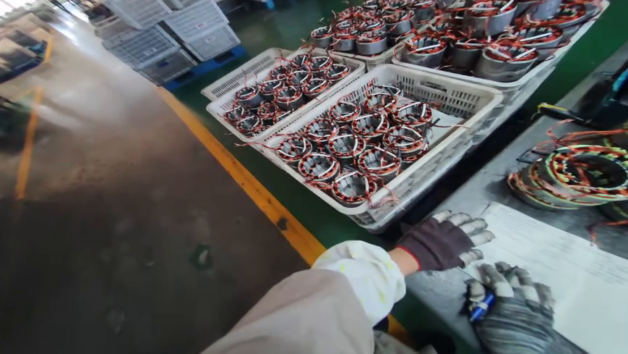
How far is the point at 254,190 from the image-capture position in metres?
1.529

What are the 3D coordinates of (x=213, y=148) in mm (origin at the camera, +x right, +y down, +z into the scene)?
(-770, -293, 1737)

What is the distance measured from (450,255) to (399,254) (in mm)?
91

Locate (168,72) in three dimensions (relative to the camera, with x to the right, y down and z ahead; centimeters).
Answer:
(-154.7, -145.1, 220.0)

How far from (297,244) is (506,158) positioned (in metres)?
1.074

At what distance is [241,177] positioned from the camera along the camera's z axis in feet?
5.351

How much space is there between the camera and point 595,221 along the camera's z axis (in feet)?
1.588

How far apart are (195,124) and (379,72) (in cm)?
171.3

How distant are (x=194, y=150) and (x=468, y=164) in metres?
1.992

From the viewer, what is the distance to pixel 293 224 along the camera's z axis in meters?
1.376

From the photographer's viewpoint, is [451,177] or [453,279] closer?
[453,279]

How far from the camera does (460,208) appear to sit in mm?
556

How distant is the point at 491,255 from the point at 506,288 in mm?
88

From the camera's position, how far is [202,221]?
1538mm

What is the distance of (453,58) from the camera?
27.82 inches

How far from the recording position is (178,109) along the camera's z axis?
2107 mm

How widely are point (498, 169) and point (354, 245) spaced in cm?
44.3

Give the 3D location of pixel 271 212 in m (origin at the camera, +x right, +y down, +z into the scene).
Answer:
(-0.257, 0.267, 1.439)

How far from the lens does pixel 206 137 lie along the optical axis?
1809mm
